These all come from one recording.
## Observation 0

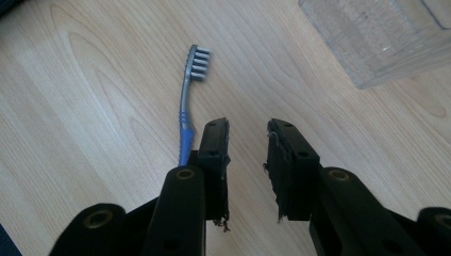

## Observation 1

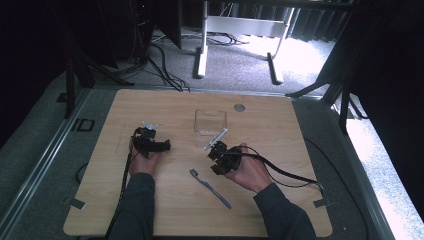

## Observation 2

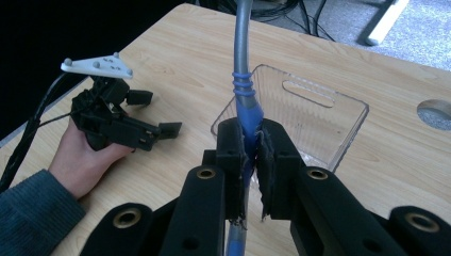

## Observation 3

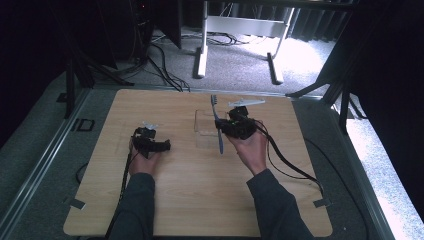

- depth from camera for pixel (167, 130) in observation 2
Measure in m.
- About 0.317 metres.
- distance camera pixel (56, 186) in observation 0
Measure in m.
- About 0.182 metres.
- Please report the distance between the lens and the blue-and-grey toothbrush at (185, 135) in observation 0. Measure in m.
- About 0.182 metres.
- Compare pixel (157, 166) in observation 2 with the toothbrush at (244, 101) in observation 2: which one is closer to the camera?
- The toothbrush at (244, 101) in observation 2.
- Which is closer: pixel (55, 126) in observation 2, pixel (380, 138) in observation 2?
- Pixel (380, 138) in observation 2.
